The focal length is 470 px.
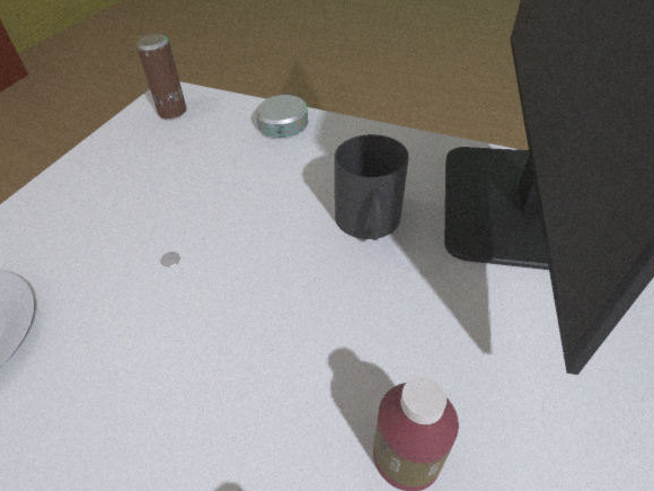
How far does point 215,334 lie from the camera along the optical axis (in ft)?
1.696

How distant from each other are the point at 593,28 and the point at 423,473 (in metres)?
0.392

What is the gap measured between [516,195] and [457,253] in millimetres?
134

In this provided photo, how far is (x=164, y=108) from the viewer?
80.4 centimetres

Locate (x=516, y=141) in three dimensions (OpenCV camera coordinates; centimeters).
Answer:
(75.8, -41.7, 202.1)

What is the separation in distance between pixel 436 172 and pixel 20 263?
1.946 ft

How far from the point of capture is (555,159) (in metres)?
0.487

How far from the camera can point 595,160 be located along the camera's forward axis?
0.389m

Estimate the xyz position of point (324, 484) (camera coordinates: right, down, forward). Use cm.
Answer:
(-0.3, 21.0, 41.2)

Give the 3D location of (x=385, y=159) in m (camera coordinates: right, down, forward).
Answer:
(0.072, -0.109, 0.618)

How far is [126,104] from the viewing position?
7.747ft

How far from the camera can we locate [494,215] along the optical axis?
624 mm

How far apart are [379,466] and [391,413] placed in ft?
0.272

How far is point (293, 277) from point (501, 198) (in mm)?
292

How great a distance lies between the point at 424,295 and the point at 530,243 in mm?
146

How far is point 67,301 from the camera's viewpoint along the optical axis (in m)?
0.550

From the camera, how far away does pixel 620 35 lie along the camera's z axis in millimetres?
374

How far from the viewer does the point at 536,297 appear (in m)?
0.548
